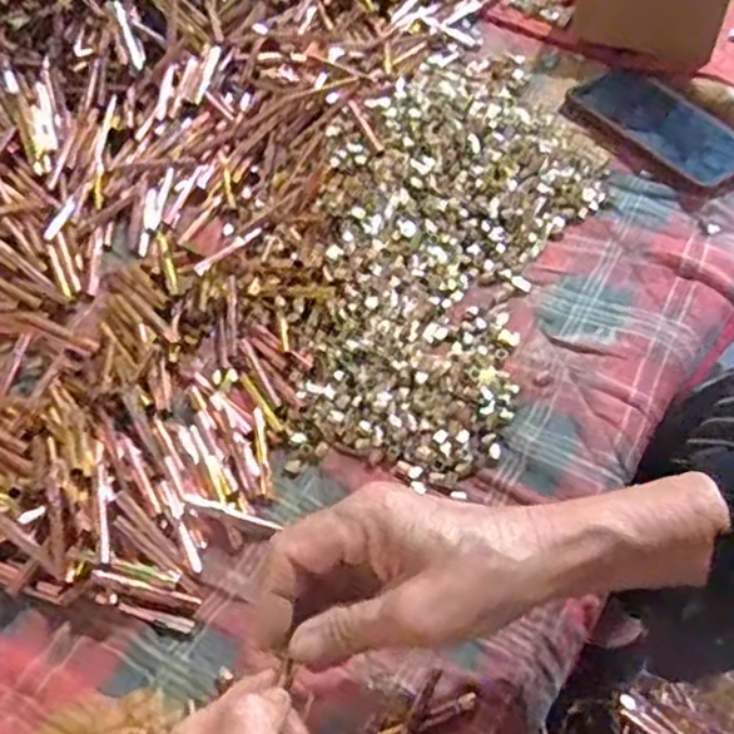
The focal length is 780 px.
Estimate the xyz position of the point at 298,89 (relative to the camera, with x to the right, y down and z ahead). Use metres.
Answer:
(-0.052, -0.219, 0.623)

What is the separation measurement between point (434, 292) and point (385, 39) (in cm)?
27.1

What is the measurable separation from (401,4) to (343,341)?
374 mm

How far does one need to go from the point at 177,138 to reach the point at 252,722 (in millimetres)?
481

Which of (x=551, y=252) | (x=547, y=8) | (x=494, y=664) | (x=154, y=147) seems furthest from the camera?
(x=547, y=8)

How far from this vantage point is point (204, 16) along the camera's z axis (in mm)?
682

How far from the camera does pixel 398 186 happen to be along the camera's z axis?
55.8 centimetres

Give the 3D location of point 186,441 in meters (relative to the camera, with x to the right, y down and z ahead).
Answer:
(-0.109, 0.046, 0.488)

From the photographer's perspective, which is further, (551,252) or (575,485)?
(551,252)

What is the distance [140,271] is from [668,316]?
0.372 m

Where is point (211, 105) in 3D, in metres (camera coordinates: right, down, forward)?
(-0.126, -0.215, 0.657)

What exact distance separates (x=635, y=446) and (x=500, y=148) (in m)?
0.253

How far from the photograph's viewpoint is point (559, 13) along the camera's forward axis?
71.8 centimetres

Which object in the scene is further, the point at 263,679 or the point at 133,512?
the point at 133,512

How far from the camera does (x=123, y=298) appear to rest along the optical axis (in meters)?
0.556

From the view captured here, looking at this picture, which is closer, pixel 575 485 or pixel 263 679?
pixel 263 679

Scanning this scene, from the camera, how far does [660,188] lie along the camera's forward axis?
0.580 metres

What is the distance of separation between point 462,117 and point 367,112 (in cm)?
7.3

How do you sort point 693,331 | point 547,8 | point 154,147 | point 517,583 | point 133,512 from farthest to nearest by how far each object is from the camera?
point 547,8 > point 154,147 > point 693,331 > point 133,512 > point 517,583

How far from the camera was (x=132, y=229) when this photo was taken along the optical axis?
0.612 meters

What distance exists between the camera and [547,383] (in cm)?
49.5

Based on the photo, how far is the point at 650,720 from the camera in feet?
2.378

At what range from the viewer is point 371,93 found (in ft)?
1.962
